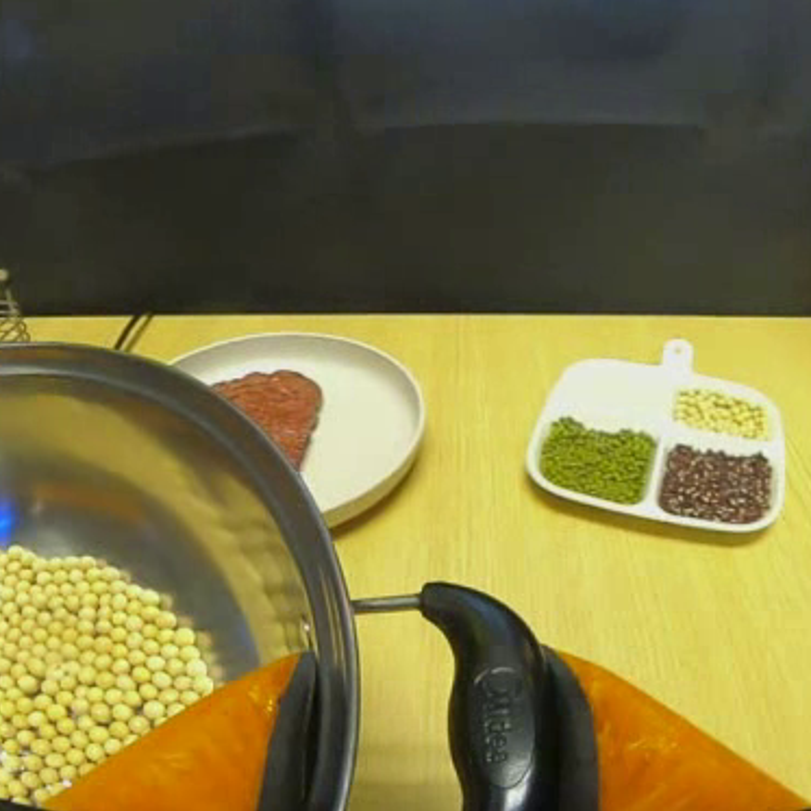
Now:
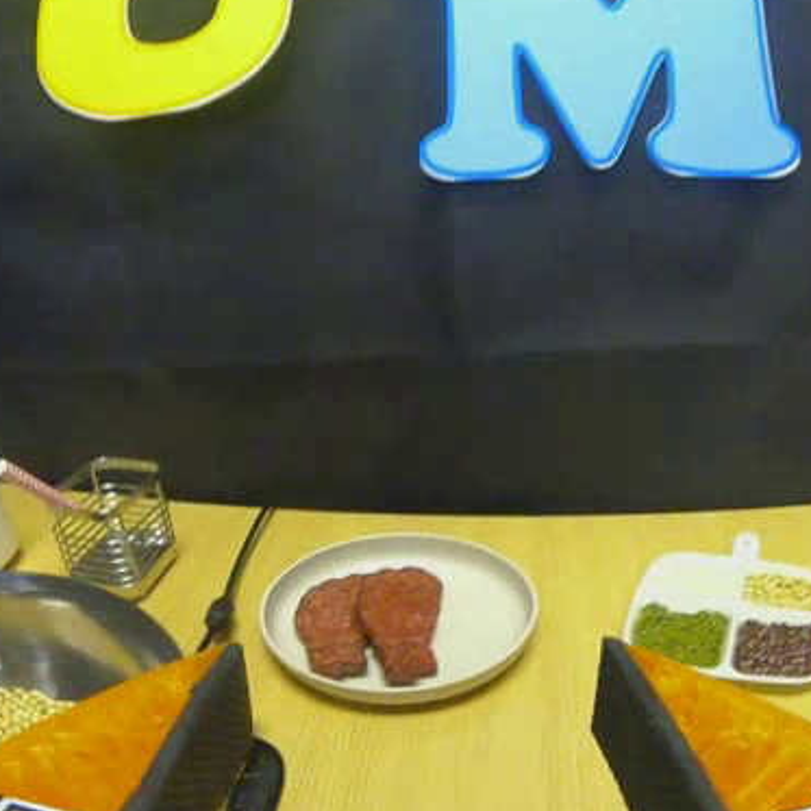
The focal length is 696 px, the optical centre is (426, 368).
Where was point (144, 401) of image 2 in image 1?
[12, 217]
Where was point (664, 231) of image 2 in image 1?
[584, 4]
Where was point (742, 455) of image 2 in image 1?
[673, 259]
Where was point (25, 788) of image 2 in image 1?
on the gripper
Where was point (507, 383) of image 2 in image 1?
[402, 170]
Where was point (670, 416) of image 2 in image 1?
[590, 210]
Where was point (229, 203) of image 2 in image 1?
out of view
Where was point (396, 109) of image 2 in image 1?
out of view
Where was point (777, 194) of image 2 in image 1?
out of view
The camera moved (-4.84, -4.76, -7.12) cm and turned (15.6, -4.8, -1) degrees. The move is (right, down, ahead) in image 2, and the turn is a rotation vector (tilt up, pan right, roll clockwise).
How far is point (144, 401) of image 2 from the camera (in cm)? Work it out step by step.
Match in image 1: (12, 217)
Lens distortion: too large to triangulate
Depth: about 71.5 cm
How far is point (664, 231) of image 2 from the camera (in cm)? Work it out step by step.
Match in image 1: (584, 4)
Lens distortion: too large to triangulate
Depth: about 61.0 cm
